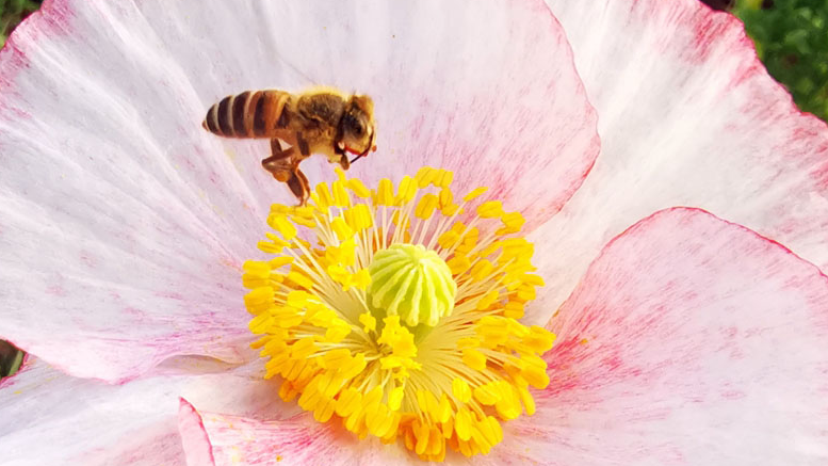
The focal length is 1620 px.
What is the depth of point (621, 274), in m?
0.120
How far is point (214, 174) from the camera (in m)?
0.126
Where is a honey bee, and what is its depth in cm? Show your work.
Position in the image: (296, 128)
Opposite edges: (205, 119), (373, 135)
Size in the image = √((373 - 205)² + (135 - 119)²) = 169 px
True size ≈ 1.2 cm
Distance = focal length × true size / size in the image = 1620 × 1.2 / 169 = 11.5 cm
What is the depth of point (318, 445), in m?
0.116
